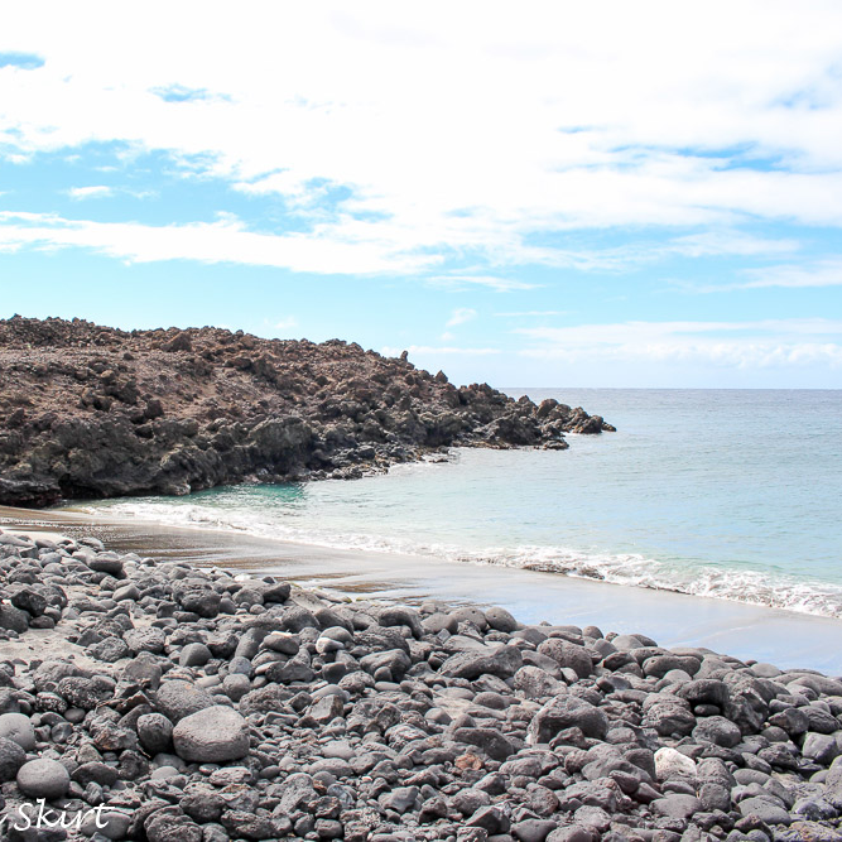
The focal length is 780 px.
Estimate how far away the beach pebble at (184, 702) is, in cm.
465.2
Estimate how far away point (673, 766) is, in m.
4.59
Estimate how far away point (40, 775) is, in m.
3.75
